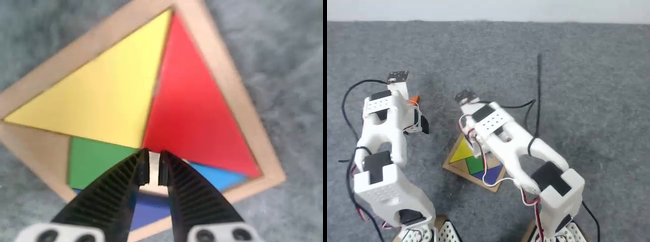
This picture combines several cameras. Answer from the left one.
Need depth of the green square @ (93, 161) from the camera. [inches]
4.9 inches

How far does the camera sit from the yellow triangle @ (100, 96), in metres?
0.108 metres

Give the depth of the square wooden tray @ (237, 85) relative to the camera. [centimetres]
10.7 centimetres

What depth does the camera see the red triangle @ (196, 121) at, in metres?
0.115 metres

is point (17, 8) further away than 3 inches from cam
Yes

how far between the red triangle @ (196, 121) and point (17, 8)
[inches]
3.8 inches

